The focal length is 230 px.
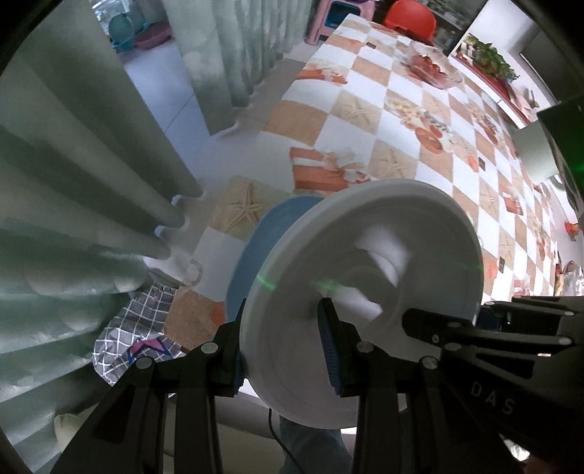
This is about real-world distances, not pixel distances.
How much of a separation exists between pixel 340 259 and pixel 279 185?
13.1 centimetres

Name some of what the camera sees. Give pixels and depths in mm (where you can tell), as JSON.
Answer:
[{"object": "white mug", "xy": [537, 153]}, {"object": "table", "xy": [402, 120], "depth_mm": 254}, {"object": "checked cloth", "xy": [135, 339], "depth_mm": 484}]

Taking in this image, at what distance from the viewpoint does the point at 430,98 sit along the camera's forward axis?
273 mm

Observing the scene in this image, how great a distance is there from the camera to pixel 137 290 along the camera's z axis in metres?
0.61

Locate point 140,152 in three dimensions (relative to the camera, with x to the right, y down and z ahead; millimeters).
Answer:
(-346, -226, 415)

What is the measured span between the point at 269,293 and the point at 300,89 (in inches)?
11.33

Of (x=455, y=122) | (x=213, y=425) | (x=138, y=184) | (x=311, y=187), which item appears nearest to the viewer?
(x=213, y=425)

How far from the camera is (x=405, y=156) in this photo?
24.4 centimetres

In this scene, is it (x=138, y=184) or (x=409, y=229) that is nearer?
(x=409, y=229)

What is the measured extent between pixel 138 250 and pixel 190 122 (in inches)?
26.09

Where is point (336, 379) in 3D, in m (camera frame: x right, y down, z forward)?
(0.018, 0.046, 0.069)

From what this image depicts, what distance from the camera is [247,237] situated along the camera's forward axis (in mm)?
212

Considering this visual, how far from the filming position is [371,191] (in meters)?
0.07

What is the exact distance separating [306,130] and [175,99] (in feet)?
3.41

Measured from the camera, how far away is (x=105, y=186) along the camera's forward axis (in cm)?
34.4

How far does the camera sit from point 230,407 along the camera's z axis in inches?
24.80

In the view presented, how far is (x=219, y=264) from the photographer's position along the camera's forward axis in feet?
0.68

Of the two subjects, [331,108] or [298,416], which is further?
[331,108]
